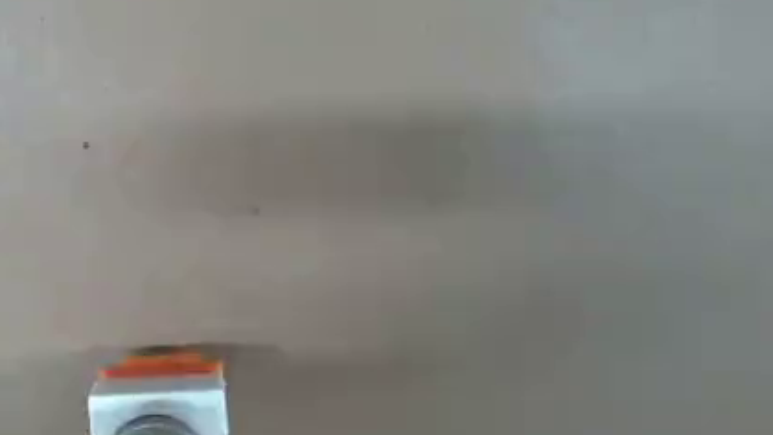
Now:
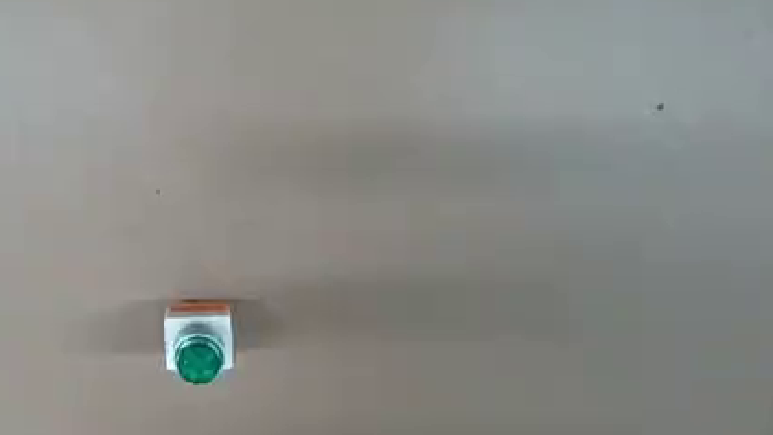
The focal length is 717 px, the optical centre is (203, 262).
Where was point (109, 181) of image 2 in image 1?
out of view
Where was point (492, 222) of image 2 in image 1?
[723, 187]
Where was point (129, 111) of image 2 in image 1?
out of view
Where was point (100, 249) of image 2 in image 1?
out of view
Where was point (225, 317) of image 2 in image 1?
[212, 390]
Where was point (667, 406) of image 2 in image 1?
out of view
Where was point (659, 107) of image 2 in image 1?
out of view
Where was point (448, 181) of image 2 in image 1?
[641, 109]
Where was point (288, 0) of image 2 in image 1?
out of view
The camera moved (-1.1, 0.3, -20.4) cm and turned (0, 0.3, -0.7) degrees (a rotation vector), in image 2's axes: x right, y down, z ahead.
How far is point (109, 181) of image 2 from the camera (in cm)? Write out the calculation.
Match in image 1: out of view, so can't triangulate
Estimated depth ≈ 42.0 cm
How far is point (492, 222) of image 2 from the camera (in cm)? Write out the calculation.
Match in image 1: (723, 187)
Lens distortion: small
With the camera's turn undone = (723, 187) rotated by (0, -0.3, 0.7) degrees = (718, 194)
Disparity in x = 718 − 492 = 226 px
Pixels from centre = 718 − 203 = 515 px
Depth = (focal length × move right − pixels from centre × move ahead) / disparity = (717 × (-1.1) − 515 × (-20.4)) / 226 = (-788.7 − (-10506)) / 226 = 9717.3 / 226 = 43.0 cm
